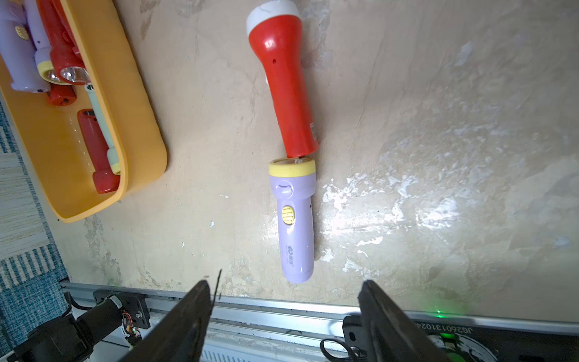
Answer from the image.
How far does the arm still need to advance before the fingertips are even with the red flashlight located at column 274, row 23, in cm? Roughly is fine. Answer in JSON.
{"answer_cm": 13}
How far does the arm still need to advance before the fingertips are even with the lilac flashlight located at column 292, row 172, in cm? Roughly is fine. Answer in JSON.
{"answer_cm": 10}
How far does the red flashlight located at column 274, row 23 sit to either side of the jaws, in cm? Roughly is fine. Answer in JSON. Count left as positive.
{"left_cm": 1}
